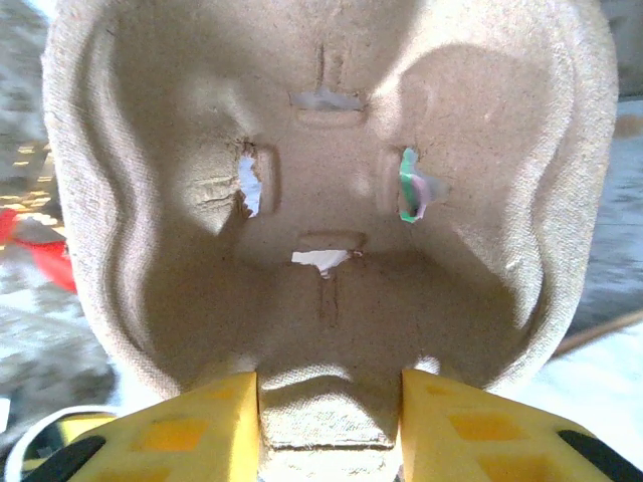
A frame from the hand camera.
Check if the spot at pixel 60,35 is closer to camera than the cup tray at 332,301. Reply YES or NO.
YES
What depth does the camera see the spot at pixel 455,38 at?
8.5 cm
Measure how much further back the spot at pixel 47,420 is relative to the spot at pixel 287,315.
32.3 cm
